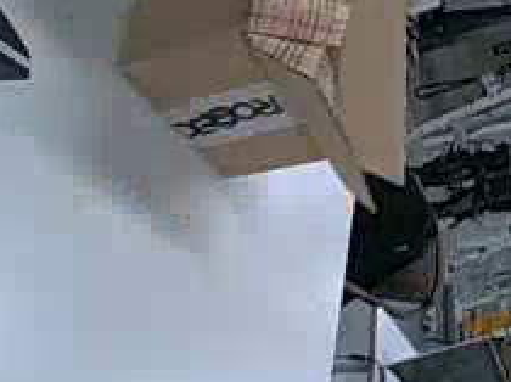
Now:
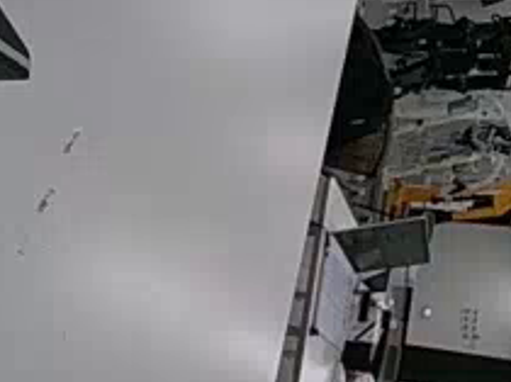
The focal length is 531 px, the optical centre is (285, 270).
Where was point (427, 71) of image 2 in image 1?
[476, 197]
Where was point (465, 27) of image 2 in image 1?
[507, 151]
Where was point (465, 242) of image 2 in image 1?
out of view
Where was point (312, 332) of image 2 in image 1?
out of view
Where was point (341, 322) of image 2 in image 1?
out of view
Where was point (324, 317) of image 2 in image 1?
out of view
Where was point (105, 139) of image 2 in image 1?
out of view
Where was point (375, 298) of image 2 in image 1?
out of view
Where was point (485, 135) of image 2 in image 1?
out of view
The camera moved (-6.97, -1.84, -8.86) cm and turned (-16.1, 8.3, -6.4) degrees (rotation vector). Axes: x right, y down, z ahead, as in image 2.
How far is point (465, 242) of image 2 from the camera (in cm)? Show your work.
In image 1: out of view, so can't triangulate
Estimated depth ≈ 730.3 cm
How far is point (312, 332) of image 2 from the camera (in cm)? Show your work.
In image 1: out of view, so can't triangulate
Estimated depth ≈ 123.8 cm
